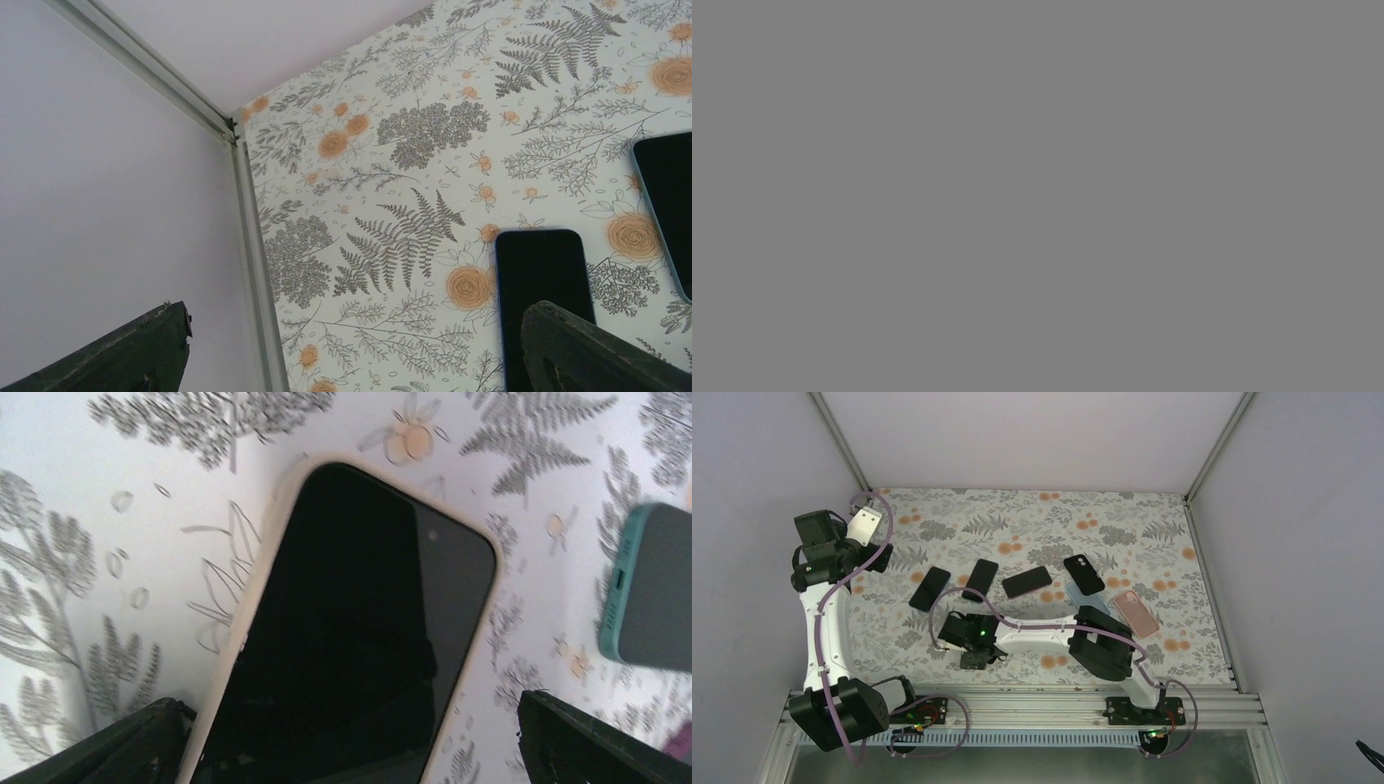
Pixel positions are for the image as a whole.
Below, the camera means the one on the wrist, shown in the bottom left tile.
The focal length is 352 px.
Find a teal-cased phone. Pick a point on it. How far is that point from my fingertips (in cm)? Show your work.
Where the fingertips would meet: at (354, 716), depth ≈ 9.5 cm
Teal-cased phone: at (653, 588), depth ≈ 15.1 cm
Forward = object depth - fingertip depth = 15.1 - 9.5 = 5.6 cm
Right of the fingertips ≈ 13.1 cm
Down from the fingertips ≈ -3.5 cm
Distance = √(forward² + right² + down²) = √(5.6² + 13.1² + (-3.5)²) = 14.7 cm
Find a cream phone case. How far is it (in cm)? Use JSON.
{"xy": [350, 612], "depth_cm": 10.5}
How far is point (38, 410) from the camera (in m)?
0.078
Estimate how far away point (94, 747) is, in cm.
6.6
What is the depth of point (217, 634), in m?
0.098
